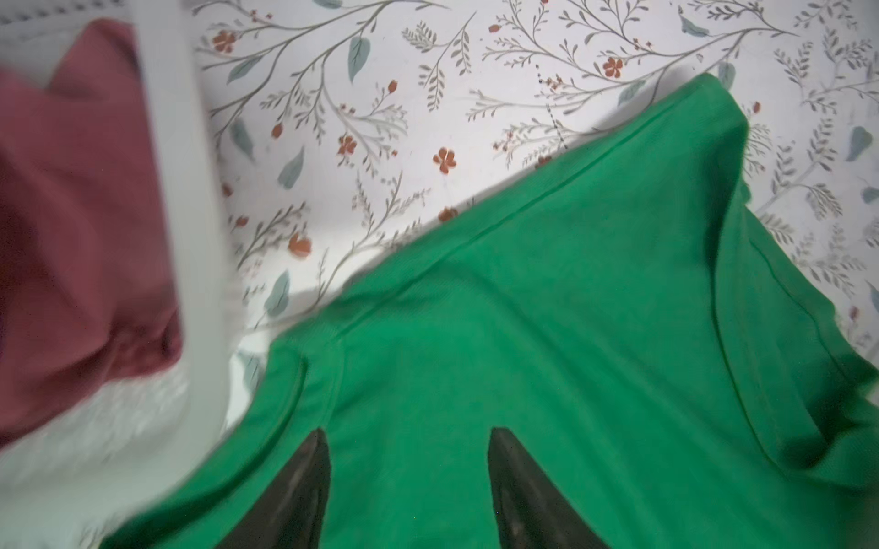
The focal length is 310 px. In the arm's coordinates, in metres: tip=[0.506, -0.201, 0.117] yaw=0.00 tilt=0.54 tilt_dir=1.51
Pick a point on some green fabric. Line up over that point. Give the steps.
Green fabric: pixel (605, 317)
Where the gripper would land: (405, 367)
Error right in the picture ≈ 0.137 m
Error up in the picture ≈ 0.030 m
Picture right, in the arm's axes = (cos(yaw), sin(yaw)) = (cos(0.00), sin(0.00)) = (1.000, 0.000)
Picture up, in the arm's axes = (-sin(yaw), cos(yaw)) = (0.000, 1.000)
Move = error right × picture right + error up × picture up = 0.137 × (1.000, 0.000) + 0.030 × (0.000, 1.000) = (0.137, 0.030) m
Target = tip + move = (0.506, -0.201) + (0.137, 0.030) = (0.643, -0.171) m
Distance to move = √(0.137² + 0.030²) = 0.140 m
Already lined up (within 0.02 m)? 0.140 ≥ 0.02, so no
